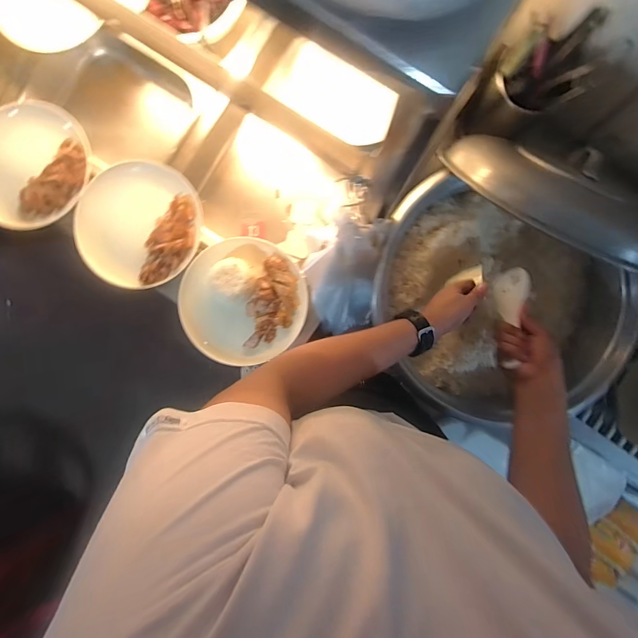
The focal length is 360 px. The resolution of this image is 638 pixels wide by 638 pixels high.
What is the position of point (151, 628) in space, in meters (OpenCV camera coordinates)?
(-0.060, 0.111, 0.129)

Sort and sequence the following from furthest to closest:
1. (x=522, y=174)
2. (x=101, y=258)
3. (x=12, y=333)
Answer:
(x=12, y=333), (x=101, y=258), (x=522, y=174)

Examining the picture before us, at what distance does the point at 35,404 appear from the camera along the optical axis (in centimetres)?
158.5

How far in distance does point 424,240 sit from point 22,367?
1818 millimetres

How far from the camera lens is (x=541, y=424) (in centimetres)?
46.9

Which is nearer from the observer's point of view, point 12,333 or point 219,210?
point 219,210

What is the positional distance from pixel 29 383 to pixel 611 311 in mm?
2025

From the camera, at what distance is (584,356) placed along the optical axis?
2.182ft

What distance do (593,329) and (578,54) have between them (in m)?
0.450

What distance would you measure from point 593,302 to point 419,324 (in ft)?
1.274

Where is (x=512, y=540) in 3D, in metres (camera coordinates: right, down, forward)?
(0.145, 0.165, 0.270)

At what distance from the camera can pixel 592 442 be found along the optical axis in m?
0.633

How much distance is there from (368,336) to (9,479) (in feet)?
5.745

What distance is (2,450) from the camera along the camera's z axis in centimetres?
147.7

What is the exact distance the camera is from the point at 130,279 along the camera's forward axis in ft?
2.063

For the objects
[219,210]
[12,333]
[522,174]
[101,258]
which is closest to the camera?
[522,174]

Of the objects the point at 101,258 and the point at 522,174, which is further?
the point at 101,258

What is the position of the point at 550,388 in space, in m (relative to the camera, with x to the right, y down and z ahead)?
(0.304, 0.091, 0.473)

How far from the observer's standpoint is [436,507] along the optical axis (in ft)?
0.892

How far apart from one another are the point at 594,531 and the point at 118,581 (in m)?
0.851

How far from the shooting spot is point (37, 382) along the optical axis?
5.193 ft

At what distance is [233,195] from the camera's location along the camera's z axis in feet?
2.473

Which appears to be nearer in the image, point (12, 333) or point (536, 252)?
point (536, 252)
